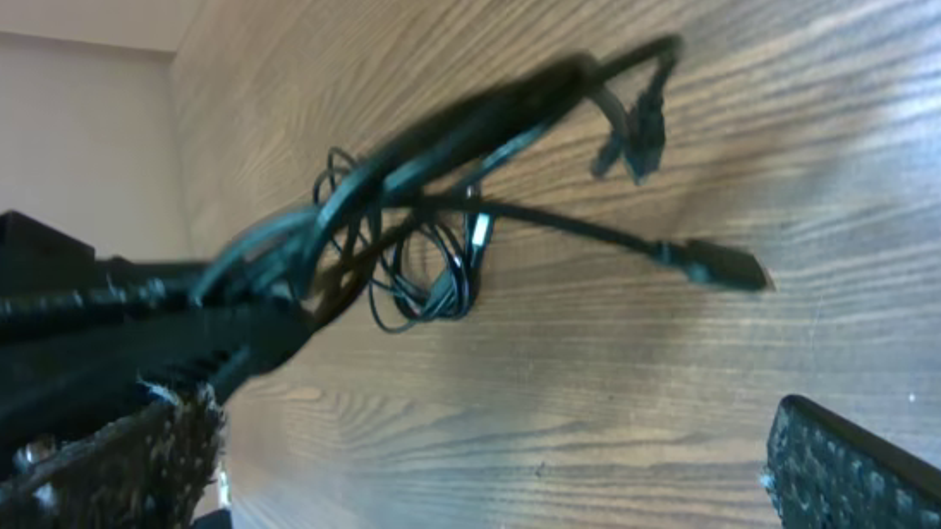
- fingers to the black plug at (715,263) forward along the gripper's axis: 146 millimetres
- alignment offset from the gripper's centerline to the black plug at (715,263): right: 94 millimetres, then down: 50 millimetres
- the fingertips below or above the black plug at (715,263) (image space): below
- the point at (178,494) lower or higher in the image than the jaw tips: lower
